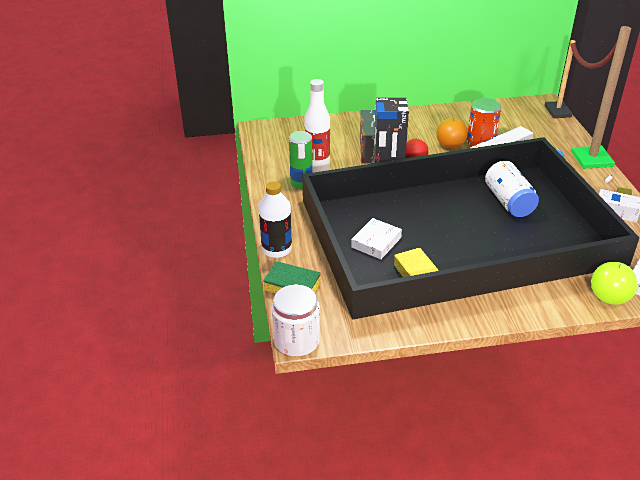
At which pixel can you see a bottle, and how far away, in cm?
(275, 222), 151.9 cm

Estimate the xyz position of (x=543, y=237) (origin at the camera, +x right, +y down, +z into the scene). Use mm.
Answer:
(483, -5, 1617)

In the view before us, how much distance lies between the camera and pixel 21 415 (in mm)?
2332

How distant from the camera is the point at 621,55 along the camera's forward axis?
167.3 centimetres

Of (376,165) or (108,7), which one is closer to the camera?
(376,165)

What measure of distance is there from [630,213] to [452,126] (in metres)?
0.469

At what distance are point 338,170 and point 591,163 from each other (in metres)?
0.631

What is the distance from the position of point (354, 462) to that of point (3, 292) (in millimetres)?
1473

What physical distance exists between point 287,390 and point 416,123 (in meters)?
0.960

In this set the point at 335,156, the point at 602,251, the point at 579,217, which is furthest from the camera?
the point at 335,156

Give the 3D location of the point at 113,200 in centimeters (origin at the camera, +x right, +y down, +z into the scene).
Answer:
(-88.8, -17.0, 321.6)

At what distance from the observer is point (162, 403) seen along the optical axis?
7.755 ft

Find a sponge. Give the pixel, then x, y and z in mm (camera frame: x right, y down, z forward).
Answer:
(290,276), at (-59, 73, 1488)

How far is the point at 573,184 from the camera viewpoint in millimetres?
1686

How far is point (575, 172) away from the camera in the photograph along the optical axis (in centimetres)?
168.3

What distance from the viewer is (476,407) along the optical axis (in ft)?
7.680

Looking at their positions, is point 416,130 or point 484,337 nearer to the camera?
point 484,337

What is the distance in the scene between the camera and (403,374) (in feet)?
8.030

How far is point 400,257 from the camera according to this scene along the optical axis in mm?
1515
